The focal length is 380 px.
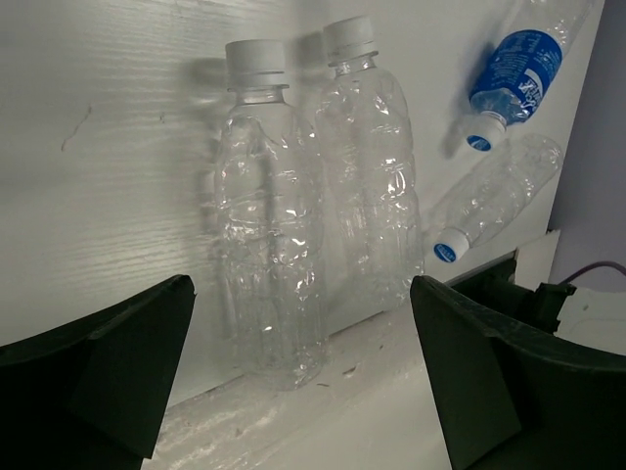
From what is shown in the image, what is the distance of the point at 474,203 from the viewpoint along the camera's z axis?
402 millimetres

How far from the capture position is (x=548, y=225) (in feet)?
2.397

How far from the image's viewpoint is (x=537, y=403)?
2.54 inches

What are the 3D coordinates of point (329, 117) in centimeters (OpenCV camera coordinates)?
(0.9, -8.5, 26.4)

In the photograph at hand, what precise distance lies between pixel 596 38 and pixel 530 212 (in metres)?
0.303

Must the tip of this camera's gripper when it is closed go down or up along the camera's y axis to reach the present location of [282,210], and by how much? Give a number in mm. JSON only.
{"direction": "up", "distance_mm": 34}

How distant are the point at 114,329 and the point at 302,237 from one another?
15.4cm

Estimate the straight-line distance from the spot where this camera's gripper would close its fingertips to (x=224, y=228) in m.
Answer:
0.111

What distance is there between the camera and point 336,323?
0.356 metres

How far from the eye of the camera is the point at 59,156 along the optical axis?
17.9 centimetres

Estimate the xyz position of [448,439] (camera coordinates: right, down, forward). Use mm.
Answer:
(38, 57, 110)

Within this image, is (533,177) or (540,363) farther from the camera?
(533,177)

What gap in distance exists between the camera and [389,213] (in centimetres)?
27.9

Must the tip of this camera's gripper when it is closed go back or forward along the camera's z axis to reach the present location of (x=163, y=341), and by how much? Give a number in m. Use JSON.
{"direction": "back", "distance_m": 0.029}

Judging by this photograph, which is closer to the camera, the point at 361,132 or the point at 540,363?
the point at 540,363

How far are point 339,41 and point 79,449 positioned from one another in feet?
0.757

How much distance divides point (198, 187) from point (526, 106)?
319 millimetres

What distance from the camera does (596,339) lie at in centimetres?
37.9

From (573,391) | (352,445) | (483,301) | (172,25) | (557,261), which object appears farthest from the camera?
(557,261)

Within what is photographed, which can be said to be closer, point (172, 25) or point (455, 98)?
point (172, 25)

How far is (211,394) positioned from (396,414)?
11.95 inches

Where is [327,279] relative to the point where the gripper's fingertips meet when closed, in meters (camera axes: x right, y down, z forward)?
(0.016, 0.017, 0.180)

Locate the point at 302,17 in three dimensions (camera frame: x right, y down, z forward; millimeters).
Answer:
(-8, -143, 243)

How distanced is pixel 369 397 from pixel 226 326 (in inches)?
9.29

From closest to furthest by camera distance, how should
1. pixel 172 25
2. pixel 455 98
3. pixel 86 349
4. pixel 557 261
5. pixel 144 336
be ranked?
pixel 86 349 < pixel 144 336 < pixel 172 25 < pixel 455 98 < pixel 557 261

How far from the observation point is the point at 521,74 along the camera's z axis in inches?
13.89

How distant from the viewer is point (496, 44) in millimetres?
402
